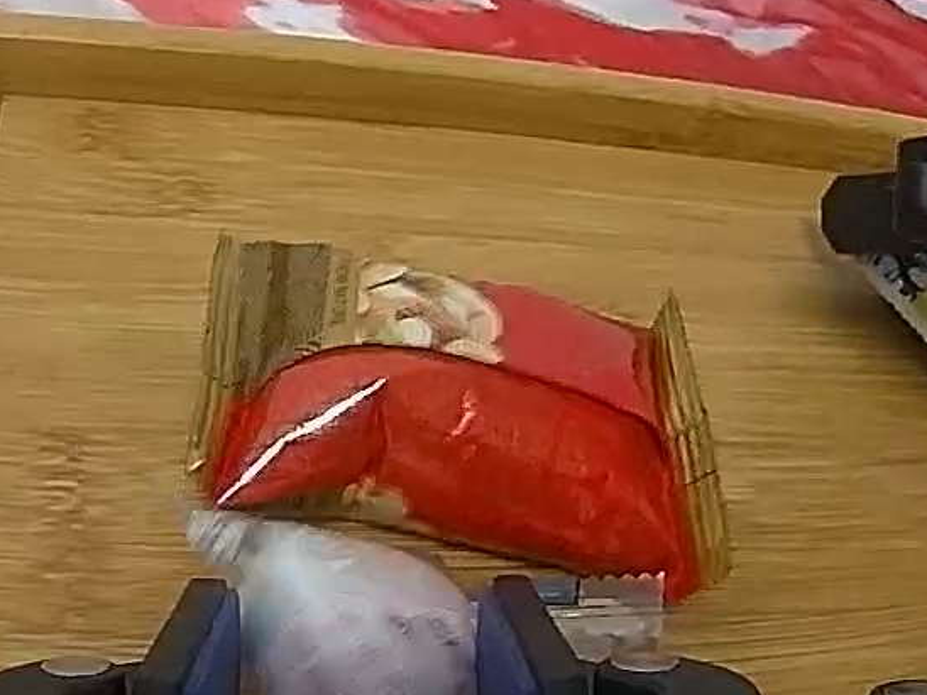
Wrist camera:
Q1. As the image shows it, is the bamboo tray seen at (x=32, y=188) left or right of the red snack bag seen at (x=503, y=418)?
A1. left

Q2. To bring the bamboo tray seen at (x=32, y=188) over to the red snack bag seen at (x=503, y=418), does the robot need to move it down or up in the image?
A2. down

